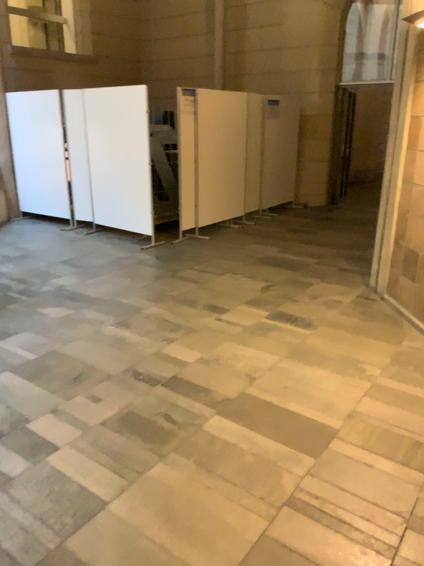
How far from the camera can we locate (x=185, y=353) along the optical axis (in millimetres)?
3232

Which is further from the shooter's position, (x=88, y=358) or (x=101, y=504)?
(x=88, y=358)

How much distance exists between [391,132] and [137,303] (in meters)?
2.67

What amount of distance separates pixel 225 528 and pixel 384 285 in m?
2.98

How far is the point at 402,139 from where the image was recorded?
152 inches

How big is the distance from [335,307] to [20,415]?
2.66m

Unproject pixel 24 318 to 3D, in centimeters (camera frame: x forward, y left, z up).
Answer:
(380, 152, -34)

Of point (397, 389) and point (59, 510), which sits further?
point (397, 389)

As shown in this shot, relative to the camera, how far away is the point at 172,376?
116 inches

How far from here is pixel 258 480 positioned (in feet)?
6.92

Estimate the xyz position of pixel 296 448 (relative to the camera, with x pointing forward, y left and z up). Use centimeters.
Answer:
(231, -42, -85)

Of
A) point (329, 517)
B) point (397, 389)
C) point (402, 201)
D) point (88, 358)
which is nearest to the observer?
point (329, 517)

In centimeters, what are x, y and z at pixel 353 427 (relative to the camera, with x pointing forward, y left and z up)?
(248, -76, -80)

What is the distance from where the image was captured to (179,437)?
238 centimetres

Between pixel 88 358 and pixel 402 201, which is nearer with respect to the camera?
pixel 88 358

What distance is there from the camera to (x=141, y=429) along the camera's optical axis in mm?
2443

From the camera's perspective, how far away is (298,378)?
9.68 ft

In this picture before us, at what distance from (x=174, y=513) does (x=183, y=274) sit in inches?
123

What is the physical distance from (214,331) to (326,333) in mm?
861

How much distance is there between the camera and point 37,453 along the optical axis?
7.41ft

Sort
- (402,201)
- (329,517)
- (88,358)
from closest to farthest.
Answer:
1. (329,517)
2. (88,358)
3. (402,201)

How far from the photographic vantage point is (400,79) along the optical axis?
3830 mm

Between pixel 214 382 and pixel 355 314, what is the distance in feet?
5.32
